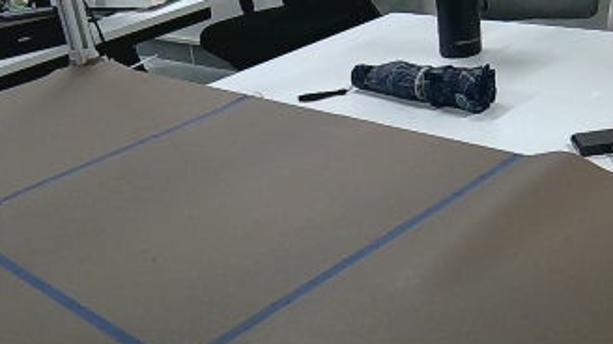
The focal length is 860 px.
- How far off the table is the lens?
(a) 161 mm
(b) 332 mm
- b
